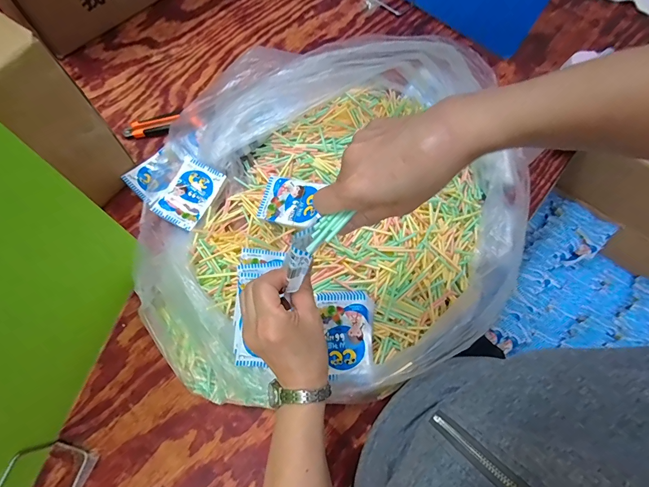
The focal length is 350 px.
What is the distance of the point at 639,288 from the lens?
839mm

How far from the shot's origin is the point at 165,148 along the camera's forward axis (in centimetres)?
59.4

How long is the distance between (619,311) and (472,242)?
0.583 meters

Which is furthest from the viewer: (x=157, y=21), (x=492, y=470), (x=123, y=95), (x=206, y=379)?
(x=157, y=21)

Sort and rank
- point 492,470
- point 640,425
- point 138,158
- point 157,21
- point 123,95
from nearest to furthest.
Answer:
point 640,425, point 492,470, point 138,158, point 123,95, point 157,21

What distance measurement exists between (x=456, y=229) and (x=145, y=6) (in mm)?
782

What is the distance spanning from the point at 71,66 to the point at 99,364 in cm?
59.0

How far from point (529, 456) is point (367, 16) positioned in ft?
2.877

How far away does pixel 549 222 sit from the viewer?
85.2 cm

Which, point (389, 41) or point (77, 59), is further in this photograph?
point (77, 59)

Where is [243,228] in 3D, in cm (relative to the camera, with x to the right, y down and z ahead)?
(-13.1, -2.5, 57.3)

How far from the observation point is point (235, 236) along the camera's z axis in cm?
54.7

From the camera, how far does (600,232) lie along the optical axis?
2.687 feet

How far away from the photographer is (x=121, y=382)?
0.495 meters

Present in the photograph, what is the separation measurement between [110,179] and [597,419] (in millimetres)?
642

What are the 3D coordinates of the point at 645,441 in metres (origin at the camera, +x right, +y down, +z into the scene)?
(0.169, 0.105, 0.187)

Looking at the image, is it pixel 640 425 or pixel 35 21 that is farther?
pixel 35 21

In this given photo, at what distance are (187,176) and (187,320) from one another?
236mm

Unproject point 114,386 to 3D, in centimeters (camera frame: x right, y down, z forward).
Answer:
(-29.2, 19.9, 49.2)

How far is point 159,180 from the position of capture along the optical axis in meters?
0.582

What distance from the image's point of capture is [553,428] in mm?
214

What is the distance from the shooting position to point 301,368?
309 millimetres
